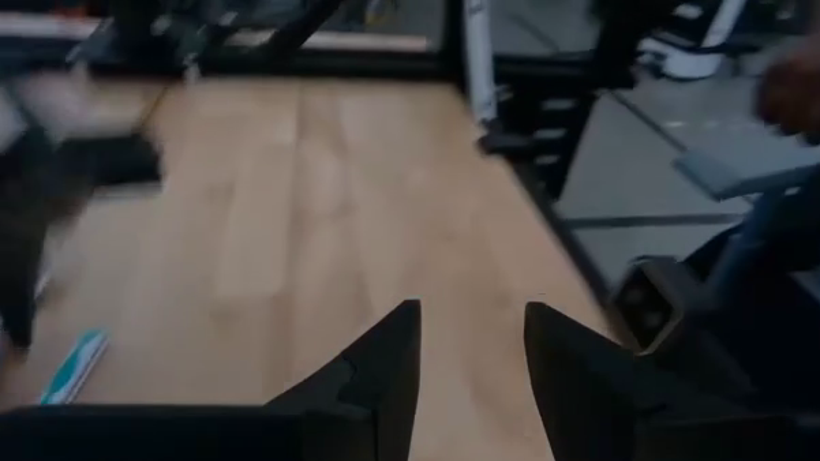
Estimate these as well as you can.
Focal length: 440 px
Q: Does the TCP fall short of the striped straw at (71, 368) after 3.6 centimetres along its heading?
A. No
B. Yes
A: B.
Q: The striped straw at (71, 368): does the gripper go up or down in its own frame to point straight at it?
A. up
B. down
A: B.
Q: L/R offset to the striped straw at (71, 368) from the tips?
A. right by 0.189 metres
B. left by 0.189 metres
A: B.
